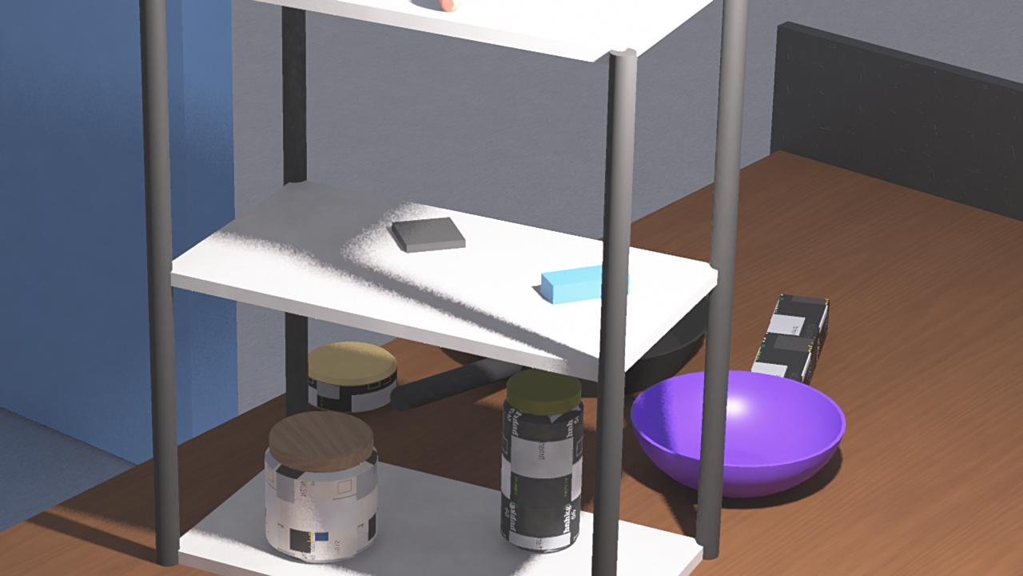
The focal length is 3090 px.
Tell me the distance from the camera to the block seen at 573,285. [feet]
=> about 7.6 feet
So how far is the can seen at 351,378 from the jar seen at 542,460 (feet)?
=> about 1.1 feet
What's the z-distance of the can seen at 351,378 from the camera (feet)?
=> about 8.9 feet
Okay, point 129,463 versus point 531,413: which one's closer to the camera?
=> point 531,413
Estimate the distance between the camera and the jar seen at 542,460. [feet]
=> about 8.0 feet
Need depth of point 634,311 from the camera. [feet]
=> about 7.6 feet
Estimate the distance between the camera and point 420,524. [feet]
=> about 8.2 feet
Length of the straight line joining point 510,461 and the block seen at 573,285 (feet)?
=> about 0.6 feet
